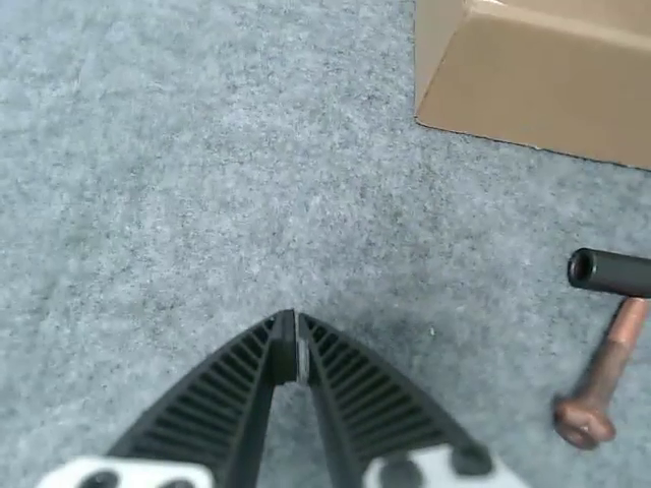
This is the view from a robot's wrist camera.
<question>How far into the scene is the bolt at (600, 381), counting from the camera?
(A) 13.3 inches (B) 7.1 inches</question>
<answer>(B)</answer>
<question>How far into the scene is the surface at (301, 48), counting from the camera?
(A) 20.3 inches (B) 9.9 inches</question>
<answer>(B)</answer>
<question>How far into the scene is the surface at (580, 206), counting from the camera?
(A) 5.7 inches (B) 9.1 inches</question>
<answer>(B)</answer>
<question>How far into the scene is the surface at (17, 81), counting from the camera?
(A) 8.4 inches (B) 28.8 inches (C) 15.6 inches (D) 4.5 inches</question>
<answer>(A)</answer>
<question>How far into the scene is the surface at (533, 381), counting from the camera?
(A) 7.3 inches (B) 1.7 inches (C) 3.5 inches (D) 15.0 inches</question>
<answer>(A)</answer>
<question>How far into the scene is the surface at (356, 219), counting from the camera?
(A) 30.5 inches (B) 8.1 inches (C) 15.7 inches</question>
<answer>(B)</answer>
